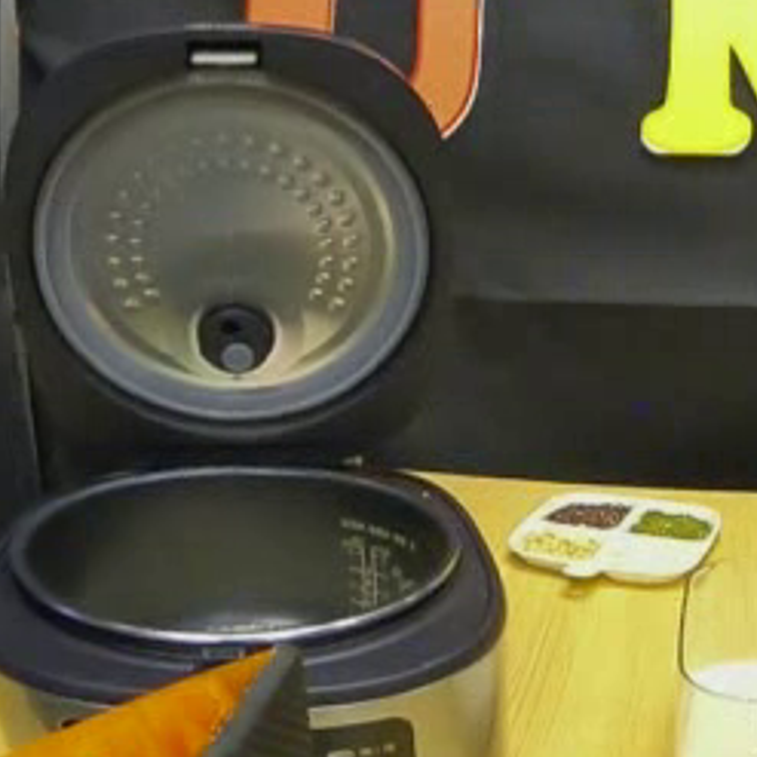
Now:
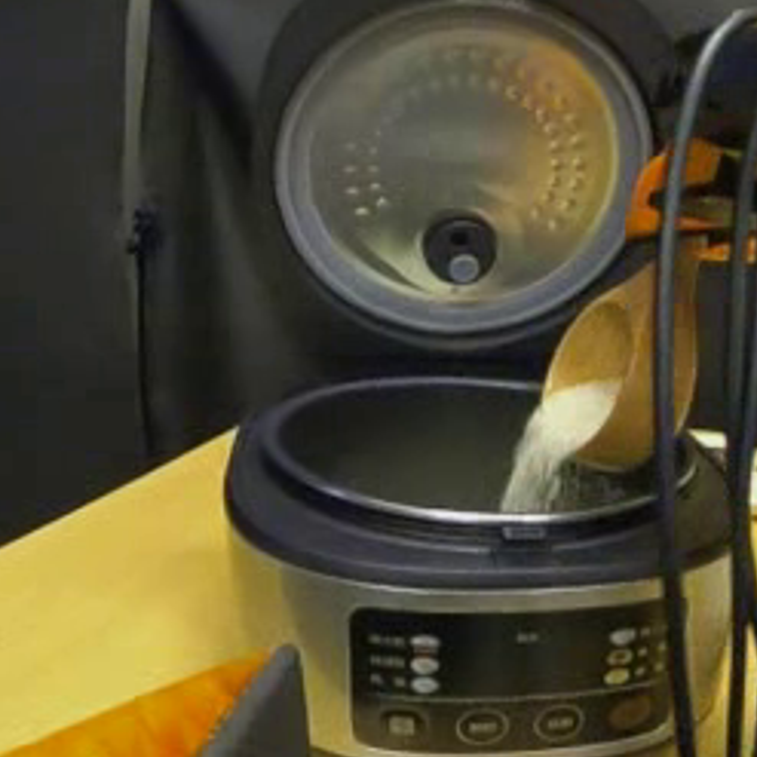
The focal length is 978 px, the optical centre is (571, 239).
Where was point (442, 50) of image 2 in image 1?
[190, 131]
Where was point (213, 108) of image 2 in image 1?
hidden
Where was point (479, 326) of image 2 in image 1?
[265, 413]
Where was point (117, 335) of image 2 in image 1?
[8, 405]
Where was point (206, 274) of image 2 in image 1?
hidden
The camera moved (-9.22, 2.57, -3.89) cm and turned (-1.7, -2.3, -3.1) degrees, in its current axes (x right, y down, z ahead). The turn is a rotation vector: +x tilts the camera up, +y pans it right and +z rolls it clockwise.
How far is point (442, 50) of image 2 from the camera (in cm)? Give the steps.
Same point in image 1: (190, 131)
Lens distortion: too large to triangulate
Depth by eye ≈ 47.0 cm
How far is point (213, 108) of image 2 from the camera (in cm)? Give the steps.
Same point in image 1: hidden, so can't triangulate
Depth by eye ≈ 107.2 cm
